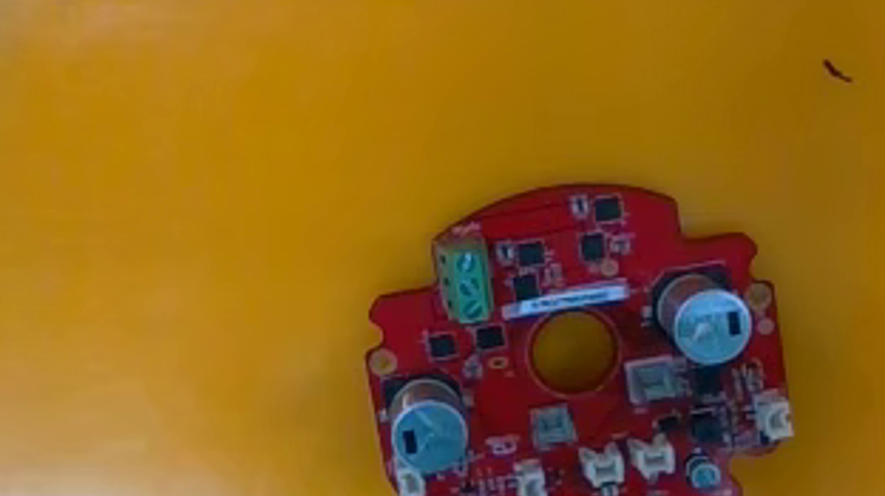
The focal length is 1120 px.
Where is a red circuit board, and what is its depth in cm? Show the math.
Pixel: (531, 480)
Edges: (376, 411), (781, 353)
Apparent size = √((781 − 376)² + (411 − 353)²) = 409 px
Actual size ≈ 9.1 cm
Depth = focal length × actual size / apparent size = 1120 × 9.1 / 409 = 24.9 cm
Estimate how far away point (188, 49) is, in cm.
23.6
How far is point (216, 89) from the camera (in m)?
0.238
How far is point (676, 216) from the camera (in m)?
0.244
